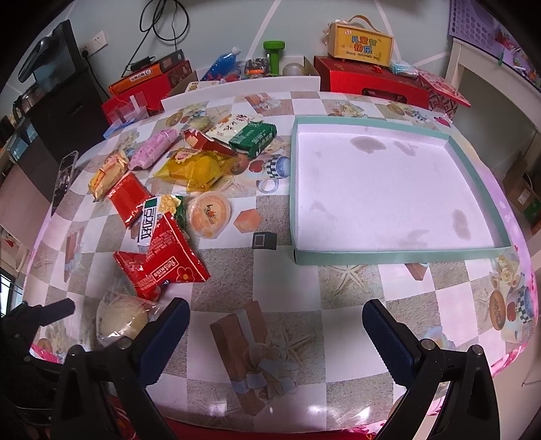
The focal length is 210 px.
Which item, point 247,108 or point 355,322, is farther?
point 247,108

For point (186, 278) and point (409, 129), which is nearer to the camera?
point (186, 278)

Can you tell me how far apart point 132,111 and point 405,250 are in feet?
2.603

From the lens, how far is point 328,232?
0.678 feet

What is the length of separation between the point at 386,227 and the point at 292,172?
4.79 inches

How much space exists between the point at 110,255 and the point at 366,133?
42.2 centimetres

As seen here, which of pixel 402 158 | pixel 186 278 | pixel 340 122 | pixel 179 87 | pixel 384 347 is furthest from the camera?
pixel 179 87

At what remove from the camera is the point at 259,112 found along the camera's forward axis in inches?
13.48

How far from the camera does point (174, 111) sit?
37.8 centimetres

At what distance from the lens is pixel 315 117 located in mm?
276

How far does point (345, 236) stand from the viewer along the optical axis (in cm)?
20.2

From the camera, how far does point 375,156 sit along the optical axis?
257mm

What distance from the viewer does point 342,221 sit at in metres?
0.211

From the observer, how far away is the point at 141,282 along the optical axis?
158 millimetres

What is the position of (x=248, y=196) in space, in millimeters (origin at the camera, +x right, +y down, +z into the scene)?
(-30, -50, 241)

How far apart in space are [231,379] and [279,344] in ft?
0.174

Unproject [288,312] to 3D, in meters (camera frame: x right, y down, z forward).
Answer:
(0.013, 0.065, 0.173)

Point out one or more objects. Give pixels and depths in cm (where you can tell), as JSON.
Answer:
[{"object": "yellow bag", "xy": [196, 169], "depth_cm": 21.6}, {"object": "phone", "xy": [62, 179]}, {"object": "empty teal-rimmed tray", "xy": [388, 255], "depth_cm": 17.0}, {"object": "small black cube", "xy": [264, 240], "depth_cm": 21.0}, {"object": "yellow carton", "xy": [360, 44]}, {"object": "red packet", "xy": [162, 260], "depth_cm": 16.5}]
